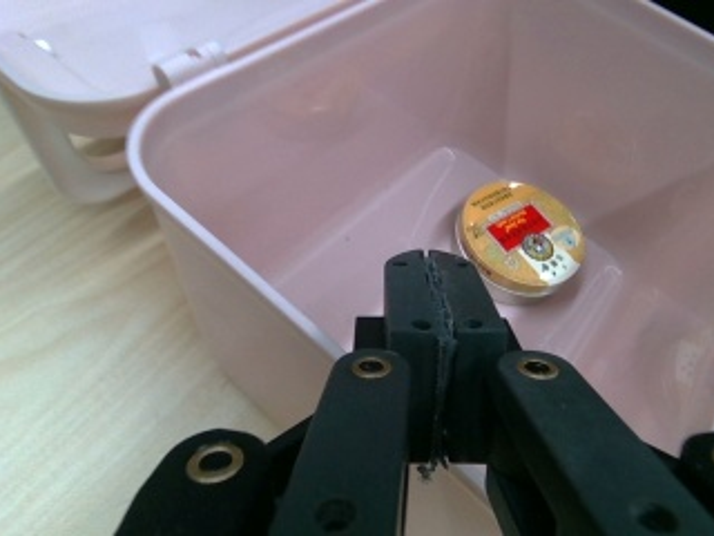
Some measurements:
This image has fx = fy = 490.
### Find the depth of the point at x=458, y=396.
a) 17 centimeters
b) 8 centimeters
b)

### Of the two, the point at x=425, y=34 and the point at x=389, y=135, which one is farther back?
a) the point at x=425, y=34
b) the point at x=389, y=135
b)

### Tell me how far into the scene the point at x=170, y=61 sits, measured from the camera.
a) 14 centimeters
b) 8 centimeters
a)

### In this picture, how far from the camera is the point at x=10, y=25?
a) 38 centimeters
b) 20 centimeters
b)

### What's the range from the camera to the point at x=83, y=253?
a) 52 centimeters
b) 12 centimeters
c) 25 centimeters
c)

